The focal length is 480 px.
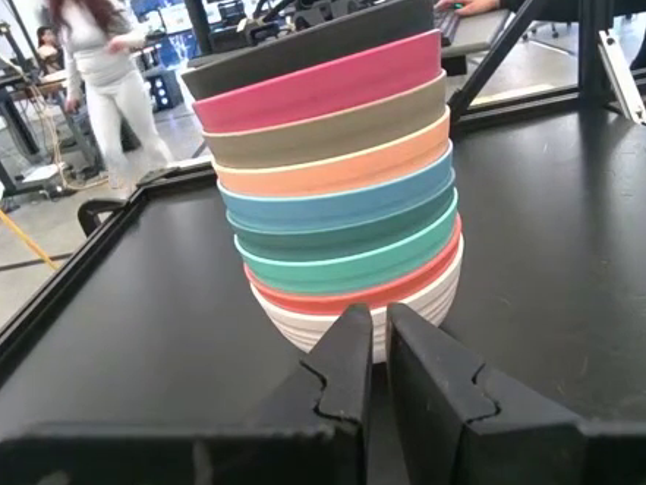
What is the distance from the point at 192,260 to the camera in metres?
0.546

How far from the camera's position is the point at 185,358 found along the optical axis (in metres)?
0.394

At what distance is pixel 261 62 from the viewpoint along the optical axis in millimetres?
223

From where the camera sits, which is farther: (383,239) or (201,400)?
(201,400)

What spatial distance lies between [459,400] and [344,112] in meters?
0.183

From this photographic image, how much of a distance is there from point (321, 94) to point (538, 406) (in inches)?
7.35

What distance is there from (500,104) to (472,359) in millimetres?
751

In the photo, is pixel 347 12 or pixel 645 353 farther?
pixel 347 12

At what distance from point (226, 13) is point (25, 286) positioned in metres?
2.197

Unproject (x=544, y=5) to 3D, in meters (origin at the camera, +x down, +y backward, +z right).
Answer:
(-0.327, -0.640, 0.305)

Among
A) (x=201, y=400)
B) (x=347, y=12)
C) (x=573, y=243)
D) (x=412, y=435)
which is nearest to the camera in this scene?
(x=412, y=435)

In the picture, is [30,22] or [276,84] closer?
[276,84]

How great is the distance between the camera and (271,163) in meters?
0.242

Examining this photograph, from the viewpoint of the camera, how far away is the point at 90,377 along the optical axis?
1.315 feet

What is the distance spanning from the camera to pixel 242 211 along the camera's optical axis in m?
0.267

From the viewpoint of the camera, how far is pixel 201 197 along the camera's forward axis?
2.377 ft

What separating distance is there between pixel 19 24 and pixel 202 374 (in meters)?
4.885

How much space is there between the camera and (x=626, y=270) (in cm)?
35.7

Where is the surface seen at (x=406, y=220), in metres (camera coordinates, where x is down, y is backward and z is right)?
(-0.012, -0.258, 0.046)

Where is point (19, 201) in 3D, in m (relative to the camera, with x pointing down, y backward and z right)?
(-0.358, -4.171, -2.644)

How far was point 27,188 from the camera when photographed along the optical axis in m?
4.082

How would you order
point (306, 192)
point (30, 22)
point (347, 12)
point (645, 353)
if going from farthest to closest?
point (30, 22) > point (347, 12) > point (645, 353) > point (306, 192)

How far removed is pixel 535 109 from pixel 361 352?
2.409 ft
